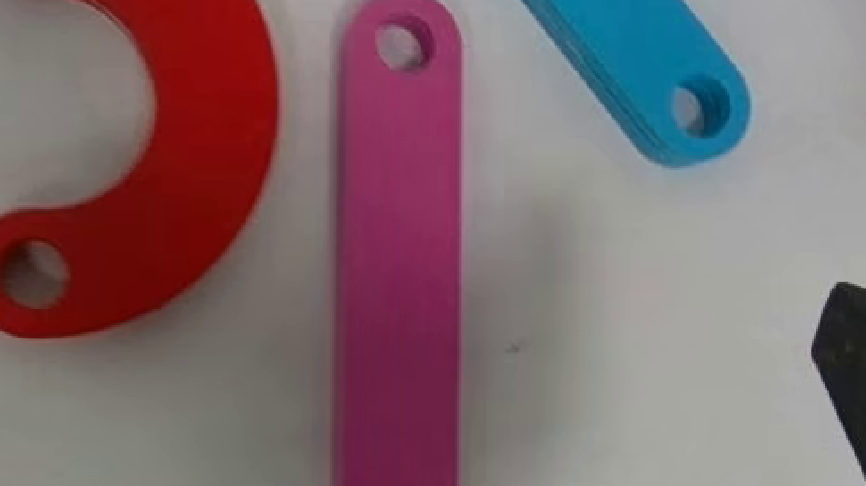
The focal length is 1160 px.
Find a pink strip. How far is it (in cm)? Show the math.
Location: (393, 435)
Endpoints: (332, 425), (459, 428)
Size in pixels = √((459 − 332)² + (428 − 425)²) = 127 px
Physical size ≈ 1.9 cm
Depth = focal length × physical size / size in pixels = 1160 × 1.9 / 127 = 17.4 cm
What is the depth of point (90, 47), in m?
0.170
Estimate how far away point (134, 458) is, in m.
0.169
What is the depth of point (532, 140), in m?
0.183
